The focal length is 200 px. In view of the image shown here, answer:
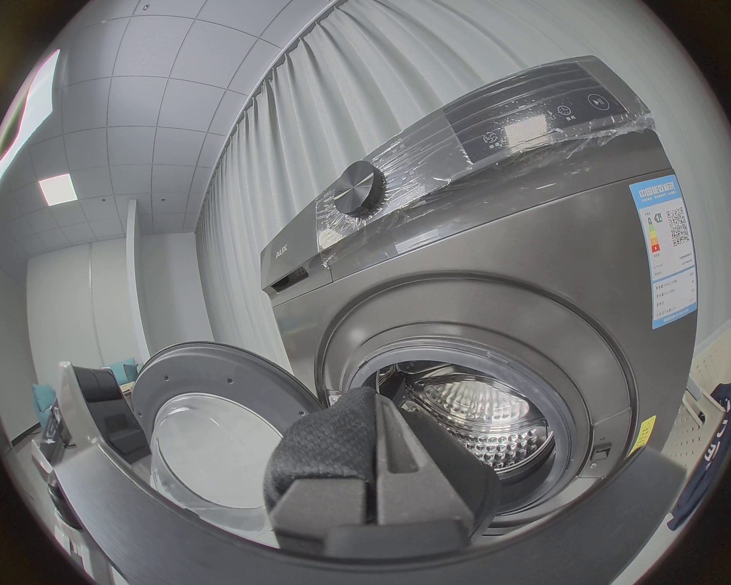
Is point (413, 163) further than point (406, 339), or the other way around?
point (406, 339)

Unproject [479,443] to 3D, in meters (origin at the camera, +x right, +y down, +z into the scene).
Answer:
(0.297, 0.397, 0.396)

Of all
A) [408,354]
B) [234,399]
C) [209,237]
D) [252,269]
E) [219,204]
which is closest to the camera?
[408,354]

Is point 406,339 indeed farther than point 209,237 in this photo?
No

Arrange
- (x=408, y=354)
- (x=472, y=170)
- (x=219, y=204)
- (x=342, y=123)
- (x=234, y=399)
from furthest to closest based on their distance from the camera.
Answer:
(x=219, y=204) > (x=342, y=123) > (x=234, y=399) > (x=408, y=354) > (x=472, y=170)

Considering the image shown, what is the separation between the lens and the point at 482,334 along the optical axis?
16.6 centimetres

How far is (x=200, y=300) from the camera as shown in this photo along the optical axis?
3.132 metres

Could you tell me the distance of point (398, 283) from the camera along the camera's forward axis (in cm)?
20.3

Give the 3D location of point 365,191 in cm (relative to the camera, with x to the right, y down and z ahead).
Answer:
(-0.1, -9.8, 17.9)

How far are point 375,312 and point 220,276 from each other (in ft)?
9.136

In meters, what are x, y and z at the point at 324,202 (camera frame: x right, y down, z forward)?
(-0.056, -0.119, 0.244)

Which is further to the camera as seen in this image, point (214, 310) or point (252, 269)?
point (214, 310)

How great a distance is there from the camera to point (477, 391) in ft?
1.461

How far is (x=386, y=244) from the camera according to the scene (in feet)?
0.643

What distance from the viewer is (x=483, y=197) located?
133mm

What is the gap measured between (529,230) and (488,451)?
0.537 m

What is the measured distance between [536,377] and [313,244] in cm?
29.1

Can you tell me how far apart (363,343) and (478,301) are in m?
0.156

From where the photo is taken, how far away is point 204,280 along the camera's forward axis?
3015 mm

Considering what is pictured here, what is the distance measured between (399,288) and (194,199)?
13.249 ft

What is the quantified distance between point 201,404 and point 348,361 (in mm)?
271

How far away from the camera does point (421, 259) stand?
178mm

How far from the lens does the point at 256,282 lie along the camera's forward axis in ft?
4.930
